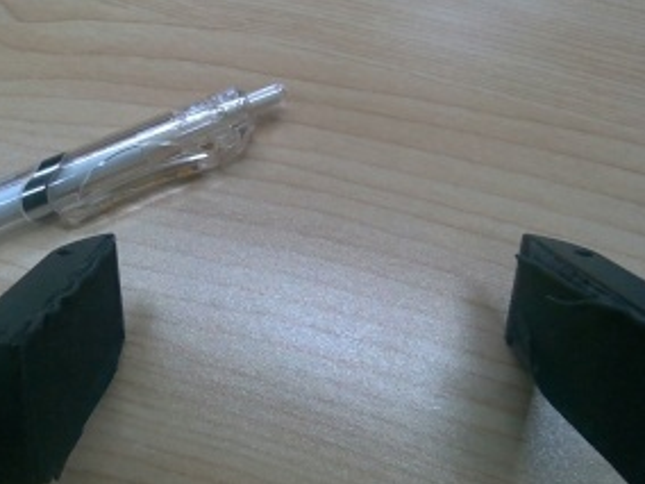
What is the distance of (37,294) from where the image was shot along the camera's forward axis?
6.5 centimetres

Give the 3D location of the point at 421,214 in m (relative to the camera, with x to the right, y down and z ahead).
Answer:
(0.022, -0.006, 0.116)

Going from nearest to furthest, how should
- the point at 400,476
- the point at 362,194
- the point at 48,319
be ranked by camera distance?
the point at 48,319
the point at 400,476
the point at 362,194

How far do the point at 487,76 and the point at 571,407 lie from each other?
3.59 inches

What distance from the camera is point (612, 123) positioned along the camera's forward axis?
0.13m

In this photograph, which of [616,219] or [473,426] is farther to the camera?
[616,219]

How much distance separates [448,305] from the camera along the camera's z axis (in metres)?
0.11

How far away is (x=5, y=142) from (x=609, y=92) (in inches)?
6.20

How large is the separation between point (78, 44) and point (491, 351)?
0.432 ft

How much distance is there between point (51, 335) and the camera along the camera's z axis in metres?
0.06

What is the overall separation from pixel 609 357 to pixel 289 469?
5.5 cm

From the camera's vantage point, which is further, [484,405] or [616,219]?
[616,219]

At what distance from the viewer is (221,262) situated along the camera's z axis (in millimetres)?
107

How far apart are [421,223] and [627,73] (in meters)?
0.08

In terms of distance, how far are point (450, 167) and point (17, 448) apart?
0.342 ft

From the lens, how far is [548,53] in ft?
0.47

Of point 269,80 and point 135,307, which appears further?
point 269,80

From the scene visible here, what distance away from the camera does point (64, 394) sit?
0.07 m

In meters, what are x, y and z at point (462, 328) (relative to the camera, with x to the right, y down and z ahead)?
(0.028, 0.018, 0.105)

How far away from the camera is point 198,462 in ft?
0.29

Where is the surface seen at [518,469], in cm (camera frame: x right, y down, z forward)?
(3.6, 4.2, 9.5)

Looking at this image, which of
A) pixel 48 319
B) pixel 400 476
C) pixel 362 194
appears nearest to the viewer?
pixel 48 319

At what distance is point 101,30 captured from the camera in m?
0.13
